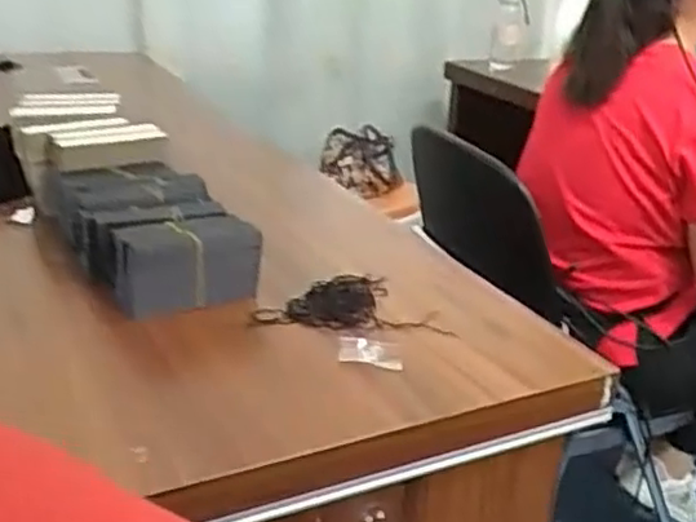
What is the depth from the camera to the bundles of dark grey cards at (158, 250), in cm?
87.9
